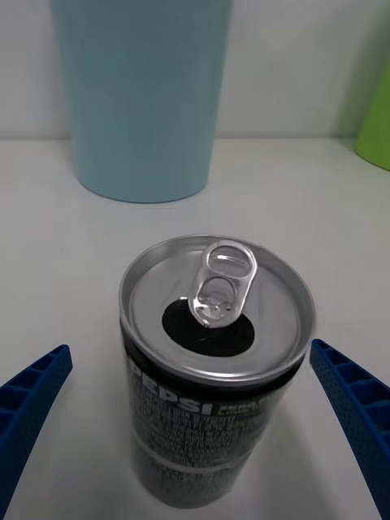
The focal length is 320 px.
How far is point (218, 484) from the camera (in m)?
0.11
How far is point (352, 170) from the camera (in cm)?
42.8
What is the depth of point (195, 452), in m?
0.09
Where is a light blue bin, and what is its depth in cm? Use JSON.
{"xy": [137, 89], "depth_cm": 24.8}
